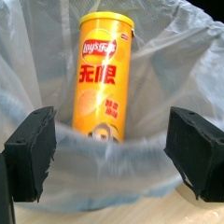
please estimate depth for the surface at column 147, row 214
The camera is 35.5cm from the surface at column 147, row 214.
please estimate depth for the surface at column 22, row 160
The camera is 6.8cm from the surface at column 22, row 160.
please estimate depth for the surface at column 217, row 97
The camera is 17.4cm from the surface at column 217, row 97.
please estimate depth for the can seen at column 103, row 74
The camera is 23.0cm from the can seen at column 103, row 74.
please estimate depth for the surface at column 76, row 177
The camera is 14.1cm from the surface at column 76, row 177.
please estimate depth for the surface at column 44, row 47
The camera is 25.6cm from the surface at column 44, row 47.
